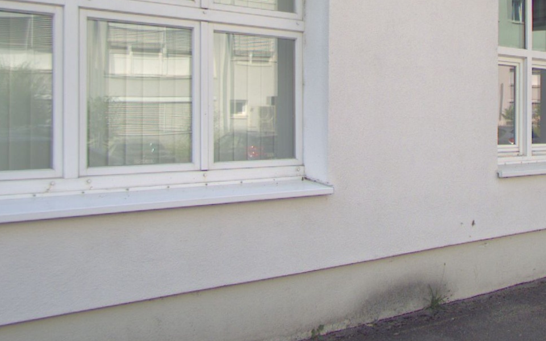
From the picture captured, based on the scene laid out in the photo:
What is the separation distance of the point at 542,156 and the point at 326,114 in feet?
9.85

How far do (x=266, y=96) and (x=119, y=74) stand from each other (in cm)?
112

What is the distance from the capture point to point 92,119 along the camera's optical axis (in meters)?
3.77

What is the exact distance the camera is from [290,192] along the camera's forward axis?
12.0ft

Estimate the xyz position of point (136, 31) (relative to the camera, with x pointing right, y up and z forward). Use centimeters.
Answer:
(-92, 91, 386)

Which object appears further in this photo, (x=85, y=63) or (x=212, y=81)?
(x=212, y=81)

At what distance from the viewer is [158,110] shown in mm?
3983

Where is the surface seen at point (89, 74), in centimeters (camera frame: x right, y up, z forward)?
(-116, 60, 371)

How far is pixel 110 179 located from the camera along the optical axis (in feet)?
11.5

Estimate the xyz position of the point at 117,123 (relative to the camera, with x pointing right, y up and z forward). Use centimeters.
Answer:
(-102, 30, 384)

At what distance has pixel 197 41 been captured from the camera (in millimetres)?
3707

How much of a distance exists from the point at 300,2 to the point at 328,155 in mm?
1082

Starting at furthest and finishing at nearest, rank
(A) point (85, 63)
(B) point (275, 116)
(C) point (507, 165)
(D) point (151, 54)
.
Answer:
(C) point (507, 165), (B) point (275, 116), (D) point (151, 54), (A) point (85, 63)

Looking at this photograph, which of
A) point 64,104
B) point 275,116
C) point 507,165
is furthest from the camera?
point 507,165

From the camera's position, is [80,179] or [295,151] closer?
[80,179]

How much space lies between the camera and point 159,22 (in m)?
3.56

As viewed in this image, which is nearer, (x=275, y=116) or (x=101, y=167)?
(x=101, y=167)

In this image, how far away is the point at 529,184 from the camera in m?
4.98

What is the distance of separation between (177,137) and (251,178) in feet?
1.93

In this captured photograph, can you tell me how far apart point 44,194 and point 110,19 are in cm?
105

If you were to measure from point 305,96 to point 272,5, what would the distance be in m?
0.84

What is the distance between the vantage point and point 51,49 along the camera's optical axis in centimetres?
329

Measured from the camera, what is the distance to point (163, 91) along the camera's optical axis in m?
3.96
